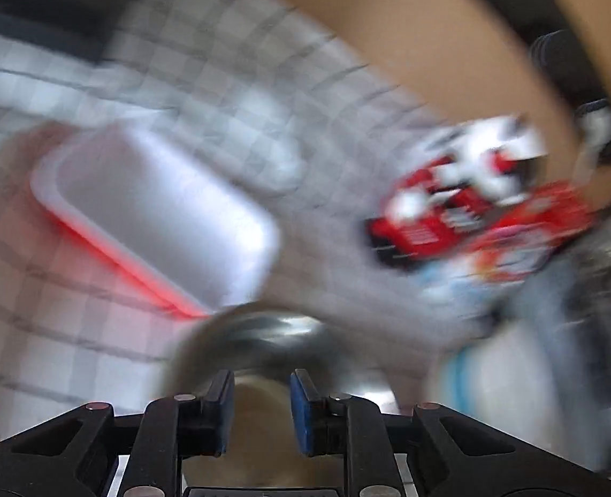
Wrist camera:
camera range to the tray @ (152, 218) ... 30.5 cm.
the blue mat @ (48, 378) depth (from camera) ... Not visible.
